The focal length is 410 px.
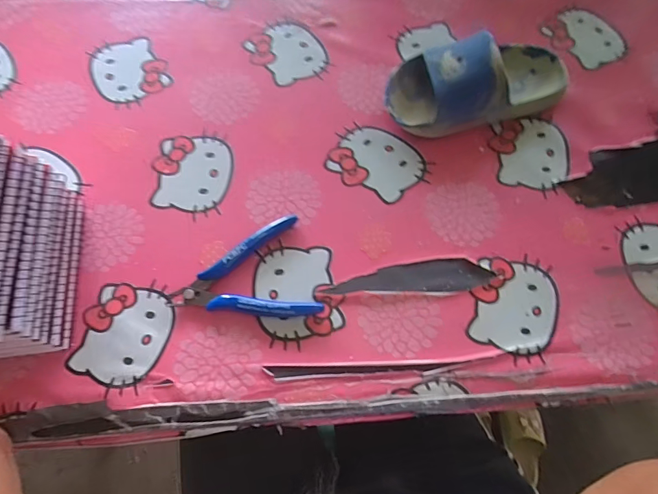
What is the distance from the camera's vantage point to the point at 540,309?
339 mm

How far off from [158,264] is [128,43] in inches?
10.00

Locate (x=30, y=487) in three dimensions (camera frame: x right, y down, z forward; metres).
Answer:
(-0.732, 0.588, 1.006)

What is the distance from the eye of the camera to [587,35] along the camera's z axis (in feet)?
1.465

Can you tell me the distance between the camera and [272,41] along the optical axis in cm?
43.8

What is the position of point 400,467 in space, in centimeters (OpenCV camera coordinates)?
(7.8, 23.9, 44.5)

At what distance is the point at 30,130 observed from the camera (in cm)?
39.5

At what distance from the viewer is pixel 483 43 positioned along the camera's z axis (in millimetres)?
362

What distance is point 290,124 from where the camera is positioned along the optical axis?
40.2 centimetres

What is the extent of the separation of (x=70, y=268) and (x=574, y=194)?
0.445 meters

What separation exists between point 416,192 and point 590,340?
18.5 cm

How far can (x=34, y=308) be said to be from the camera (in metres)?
0.288

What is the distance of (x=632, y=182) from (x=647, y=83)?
0.115 meters

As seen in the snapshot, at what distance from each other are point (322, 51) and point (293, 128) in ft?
0.325

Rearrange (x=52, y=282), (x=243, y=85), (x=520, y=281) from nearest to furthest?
(x=52, y=282) → (x=520, y=281) → (x=243, y=85)

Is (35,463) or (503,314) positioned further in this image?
(35,463)

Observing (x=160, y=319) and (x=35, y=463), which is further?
(x=35, y=463)

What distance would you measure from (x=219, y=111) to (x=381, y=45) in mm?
185

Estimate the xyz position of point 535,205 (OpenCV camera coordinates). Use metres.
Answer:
(0.186, -0.037, 0.371)

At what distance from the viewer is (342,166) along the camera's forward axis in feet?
1.270

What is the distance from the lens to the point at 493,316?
338 mm

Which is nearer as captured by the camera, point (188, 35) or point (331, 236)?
point (331, 236)

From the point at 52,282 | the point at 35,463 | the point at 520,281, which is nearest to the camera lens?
the point at 52,282
